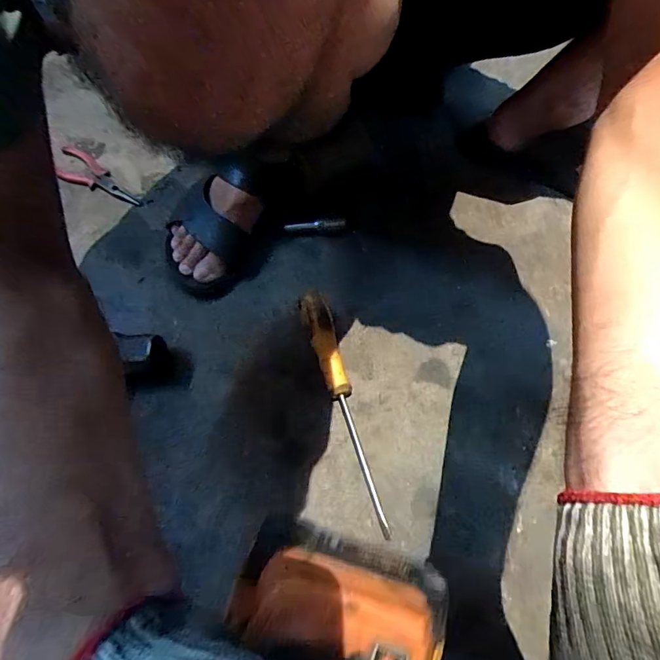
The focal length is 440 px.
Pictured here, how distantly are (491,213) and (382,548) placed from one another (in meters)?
0.419

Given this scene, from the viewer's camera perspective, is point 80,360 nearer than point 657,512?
No

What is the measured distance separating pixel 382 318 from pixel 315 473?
0.610ft

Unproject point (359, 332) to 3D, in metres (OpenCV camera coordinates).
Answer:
(0.033, 0.003, 0.488)

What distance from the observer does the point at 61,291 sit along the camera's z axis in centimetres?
23.8

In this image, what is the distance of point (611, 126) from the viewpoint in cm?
21.1

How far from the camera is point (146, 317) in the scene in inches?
19.45

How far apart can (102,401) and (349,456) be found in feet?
0.868

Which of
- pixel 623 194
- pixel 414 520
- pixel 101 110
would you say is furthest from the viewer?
pixel 101 110

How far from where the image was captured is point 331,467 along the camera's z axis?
16.49 inches

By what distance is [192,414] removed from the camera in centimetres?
44.1

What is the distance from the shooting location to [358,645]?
185 millimetres

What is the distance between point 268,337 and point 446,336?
199 mm

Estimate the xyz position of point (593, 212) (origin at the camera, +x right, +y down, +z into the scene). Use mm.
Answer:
(117, -52, 195)

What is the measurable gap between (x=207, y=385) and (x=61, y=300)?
0.241m

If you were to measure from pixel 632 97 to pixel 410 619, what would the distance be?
262 mm

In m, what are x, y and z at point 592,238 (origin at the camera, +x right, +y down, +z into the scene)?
(0.113, -0.040, 0.189)

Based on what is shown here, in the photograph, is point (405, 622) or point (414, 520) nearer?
point (405, 622)

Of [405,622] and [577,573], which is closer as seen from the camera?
[577,573]

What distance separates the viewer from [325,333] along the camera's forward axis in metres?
0.455

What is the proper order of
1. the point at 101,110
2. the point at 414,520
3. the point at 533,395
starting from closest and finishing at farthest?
the point at 414,520, the point at 533,395, the point at 101,110

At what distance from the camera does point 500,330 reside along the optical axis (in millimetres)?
491

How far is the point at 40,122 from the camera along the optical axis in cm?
24.9
